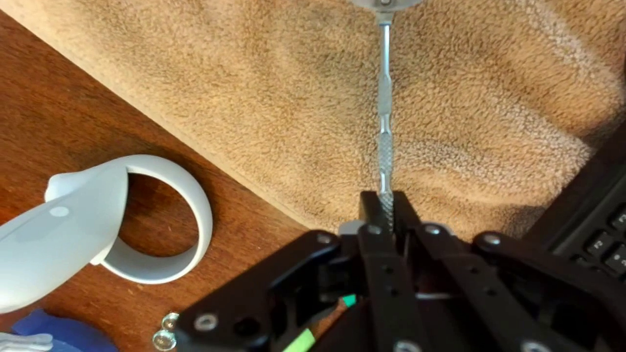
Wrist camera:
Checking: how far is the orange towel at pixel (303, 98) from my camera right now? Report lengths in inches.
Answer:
9.1
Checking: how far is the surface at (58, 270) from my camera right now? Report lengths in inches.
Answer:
6.9
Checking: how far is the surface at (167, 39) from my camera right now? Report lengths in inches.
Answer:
8.9
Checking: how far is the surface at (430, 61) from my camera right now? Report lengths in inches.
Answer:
8.6
